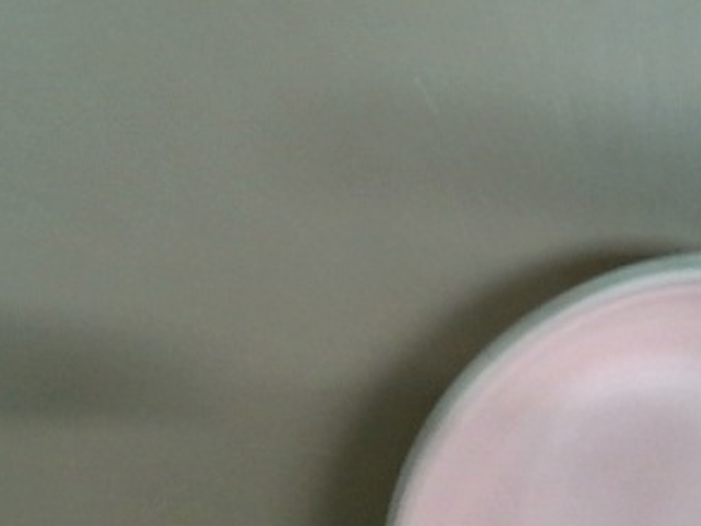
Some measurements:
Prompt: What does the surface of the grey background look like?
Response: Mostly plain, with faint scratches

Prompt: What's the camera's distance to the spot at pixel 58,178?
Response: 27 cm

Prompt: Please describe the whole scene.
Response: A round dish with a pink inside and a pale greyish rim is partly in view at the lower right. It sits on a plain, dull grey surface with soft shadows across it. The rest of the surface is empty.

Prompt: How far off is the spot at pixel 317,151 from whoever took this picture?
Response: 28 cm

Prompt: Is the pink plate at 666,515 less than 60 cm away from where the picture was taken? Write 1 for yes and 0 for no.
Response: 1

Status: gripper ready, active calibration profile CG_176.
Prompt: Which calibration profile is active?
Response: The active calibration profile is CG_176.

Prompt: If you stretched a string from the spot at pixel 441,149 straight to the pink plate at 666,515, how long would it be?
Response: 15 cm

